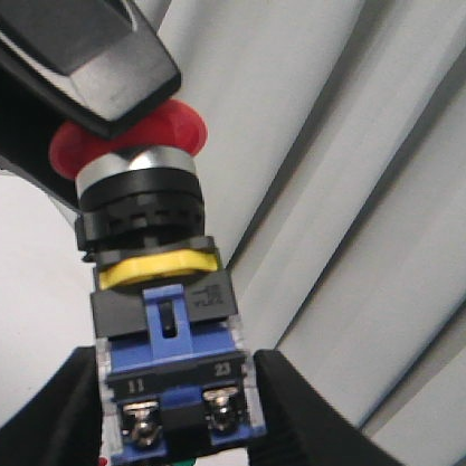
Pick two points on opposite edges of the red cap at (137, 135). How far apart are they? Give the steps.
Actual span: about 3.7 cm
Opposite edges: (50, 153), (204, 123)
Span in the image = sqrt((204 - 50)^2 + (153 - 123)^2) = 157 px
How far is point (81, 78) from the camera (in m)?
0.111
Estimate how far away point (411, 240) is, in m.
0.486
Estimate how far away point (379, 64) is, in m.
0.497
